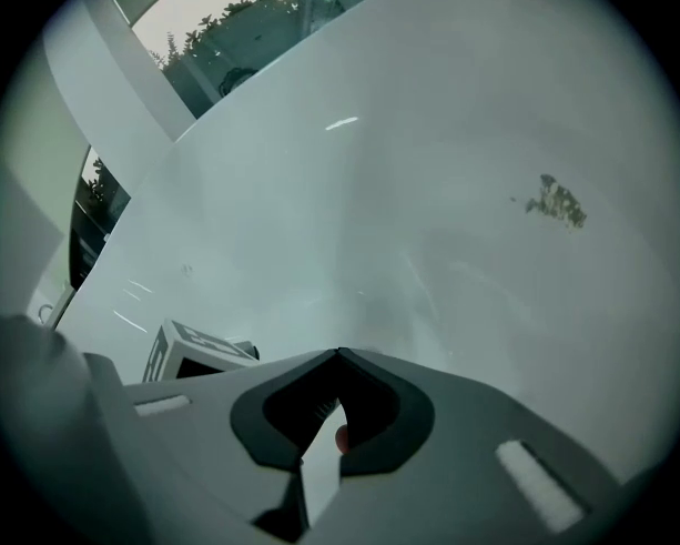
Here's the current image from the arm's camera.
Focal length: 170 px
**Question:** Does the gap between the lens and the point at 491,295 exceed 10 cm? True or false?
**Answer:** true

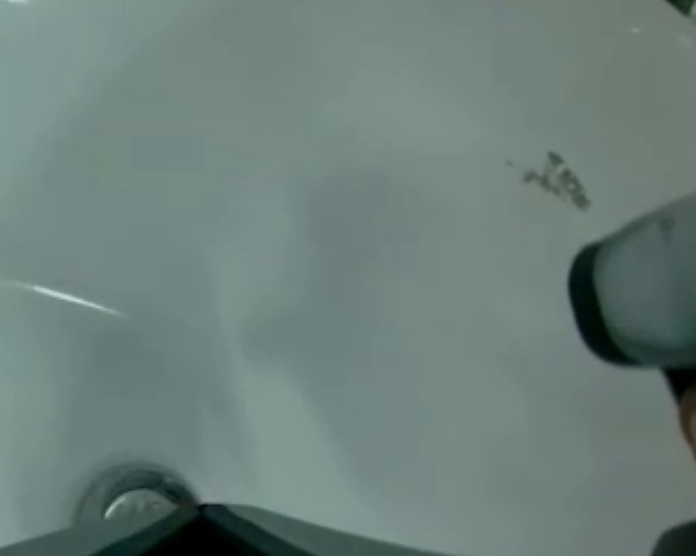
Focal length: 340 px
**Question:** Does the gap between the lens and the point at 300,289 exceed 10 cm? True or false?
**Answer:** true

